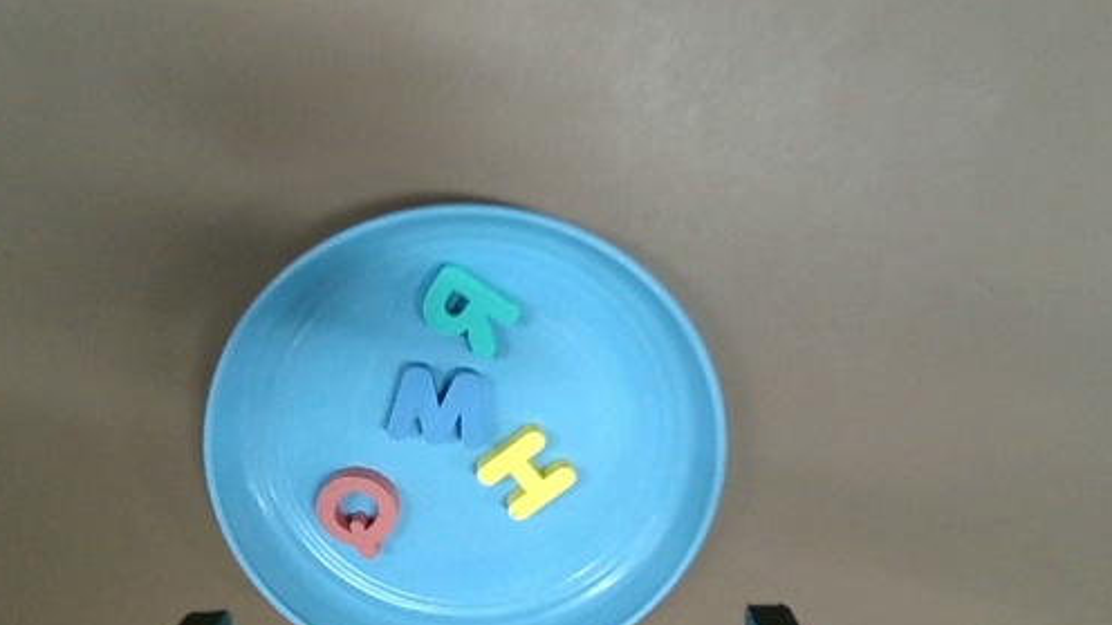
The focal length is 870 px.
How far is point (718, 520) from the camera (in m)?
0.370
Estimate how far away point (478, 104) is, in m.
0.320
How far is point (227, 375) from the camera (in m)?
0.319
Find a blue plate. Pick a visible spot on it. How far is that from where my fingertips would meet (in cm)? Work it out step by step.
Where the fingertips would meet: pixel (492, 619), depth ≈ 16.4 cm
Blue plate: pixel (478, 592), depth ≈ 36.2 cm
Ahead = object depth - fingertip depth = 36.2 - 16.4 = 19.8 cm
Right of the fingertips ≈ -1.9 cm
Down from the fingertips ≈ 6.1 cm
Total distance = sqrt(ahead^2 + right^2 + down^2) = sqrt(19.8^2 + (-1.9)^2 + 6.1^2) = 20.8 cm
